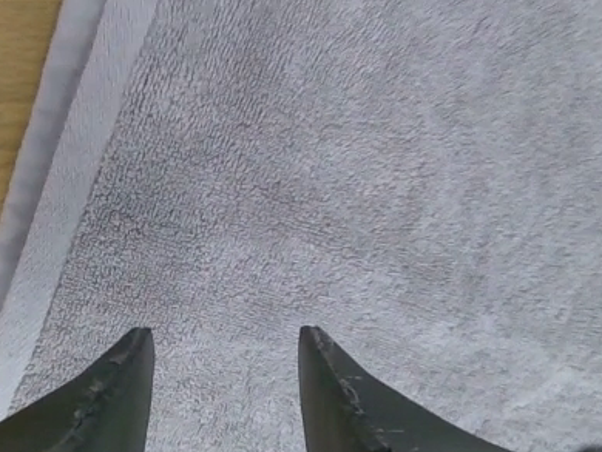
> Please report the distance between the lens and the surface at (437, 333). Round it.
roughly 25 cm
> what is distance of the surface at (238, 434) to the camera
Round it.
roughly 23 cm
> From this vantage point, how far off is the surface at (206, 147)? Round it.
roughly 21 cm
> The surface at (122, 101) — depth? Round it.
roughly 20 cm
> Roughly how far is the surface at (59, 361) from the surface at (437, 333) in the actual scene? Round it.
roughly 15 cm
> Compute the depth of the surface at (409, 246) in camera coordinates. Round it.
roughly 24 cm
